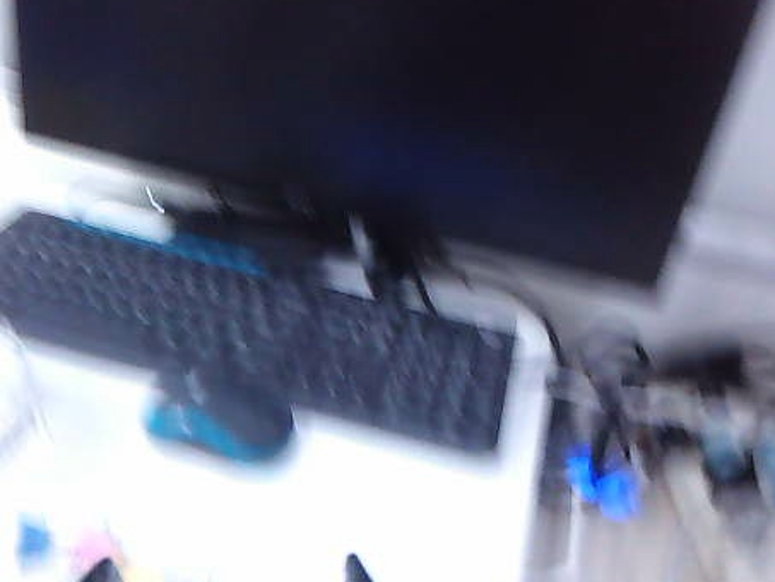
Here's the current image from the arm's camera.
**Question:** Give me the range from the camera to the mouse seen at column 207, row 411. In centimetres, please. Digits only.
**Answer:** 47.3

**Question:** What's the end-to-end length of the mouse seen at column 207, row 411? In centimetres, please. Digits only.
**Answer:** 8.4

